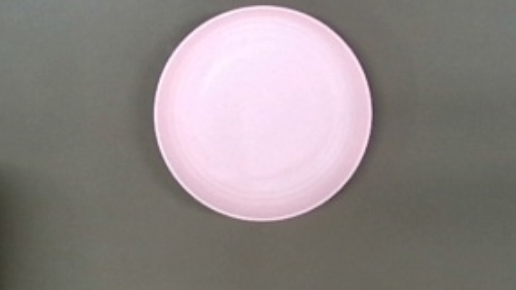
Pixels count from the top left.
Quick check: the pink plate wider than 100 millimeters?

Yes.

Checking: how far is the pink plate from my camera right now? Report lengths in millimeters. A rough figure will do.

652 millimeters.

